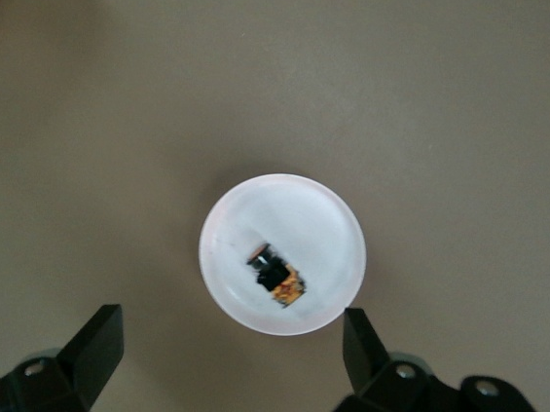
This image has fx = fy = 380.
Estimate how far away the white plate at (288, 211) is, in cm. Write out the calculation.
Actual span ≈ 18.5 cm
Opposite edges: (200, 254), (365, 254)
Span in the image = 365 - 200 = 165 px
Depth = focal length · actual span / span in the image = 380 · 18.5 / 165 = 42.6 cm
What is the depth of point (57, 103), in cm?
45.6
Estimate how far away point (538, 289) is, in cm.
39.8
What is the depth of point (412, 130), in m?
0.401
